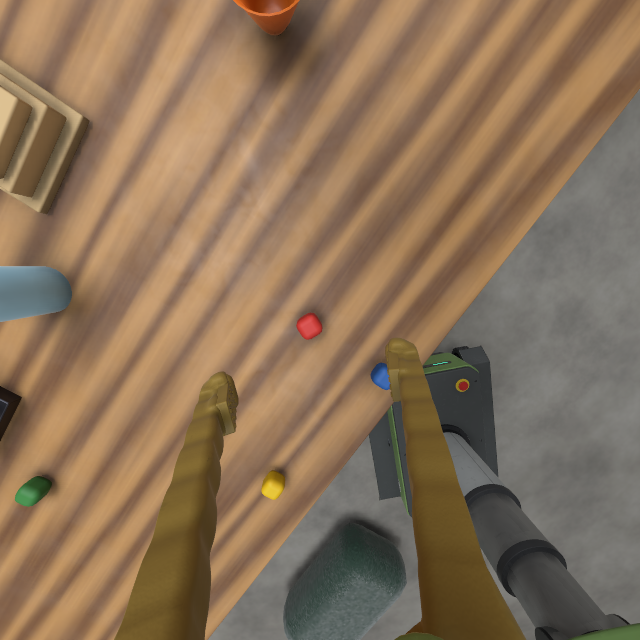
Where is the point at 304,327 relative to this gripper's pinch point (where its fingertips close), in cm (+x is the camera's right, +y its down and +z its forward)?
(-1.1, -2.6, 11.5)

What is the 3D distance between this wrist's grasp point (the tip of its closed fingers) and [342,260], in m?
0.166

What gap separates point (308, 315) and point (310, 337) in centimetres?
2.4

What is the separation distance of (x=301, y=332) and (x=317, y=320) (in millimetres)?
22

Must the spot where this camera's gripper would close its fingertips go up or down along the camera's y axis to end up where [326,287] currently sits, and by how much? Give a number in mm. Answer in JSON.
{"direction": "up", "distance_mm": 72}

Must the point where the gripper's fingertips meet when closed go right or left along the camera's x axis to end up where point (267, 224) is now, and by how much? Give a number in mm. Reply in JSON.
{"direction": "left", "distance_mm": 52}

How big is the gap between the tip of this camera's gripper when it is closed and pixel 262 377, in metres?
0.170

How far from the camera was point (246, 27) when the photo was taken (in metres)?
0.251

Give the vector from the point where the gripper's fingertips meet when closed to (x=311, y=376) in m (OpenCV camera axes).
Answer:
(-0.005, 0.036, 0.154)

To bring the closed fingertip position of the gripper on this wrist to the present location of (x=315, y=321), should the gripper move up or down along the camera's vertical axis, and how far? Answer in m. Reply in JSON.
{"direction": "up", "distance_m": 0.032}

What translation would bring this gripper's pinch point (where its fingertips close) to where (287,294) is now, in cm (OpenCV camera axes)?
(-3.2, -6.3, 13.3)

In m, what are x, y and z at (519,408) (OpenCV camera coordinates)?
(0.919, 0.407, 1.202)

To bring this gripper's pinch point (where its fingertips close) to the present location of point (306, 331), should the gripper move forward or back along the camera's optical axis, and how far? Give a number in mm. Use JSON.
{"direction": "forward", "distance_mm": 116}

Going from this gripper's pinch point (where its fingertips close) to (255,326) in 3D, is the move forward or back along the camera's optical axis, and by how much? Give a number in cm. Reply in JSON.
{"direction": "forward", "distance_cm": 14.0}

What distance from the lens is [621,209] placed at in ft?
3.401

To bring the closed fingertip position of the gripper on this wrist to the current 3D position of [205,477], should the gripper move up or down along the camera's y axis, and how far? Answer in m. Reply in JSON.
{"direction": "down", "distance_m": 0.018}

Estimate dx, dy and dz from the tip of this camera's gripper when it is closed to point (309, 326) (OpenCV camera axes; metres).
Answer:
(-0.006, -0.027, 0.115)

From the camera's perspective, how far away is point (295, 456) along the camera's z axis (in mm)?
346

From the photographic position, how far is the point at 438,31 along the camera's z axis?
256 mm

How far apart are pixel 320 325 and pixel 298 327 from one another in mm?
24
